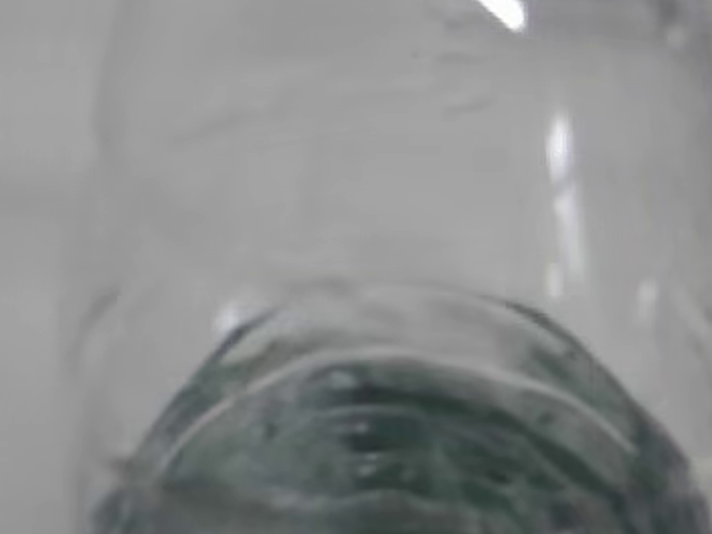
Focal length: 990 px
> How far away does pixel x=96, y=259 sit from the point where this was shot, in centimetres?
~31.6 cm
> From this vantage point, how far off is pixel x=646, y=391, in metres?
~0.264 m
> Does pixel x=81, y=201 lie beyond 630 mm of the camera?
No
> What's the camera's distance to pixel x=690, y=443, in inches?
~9.7 in
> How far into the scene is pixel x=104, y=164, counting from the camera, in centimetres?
~36.7 cm
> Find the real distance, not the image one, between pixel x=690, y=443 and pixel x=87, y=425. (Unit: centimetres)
~15.0 cm
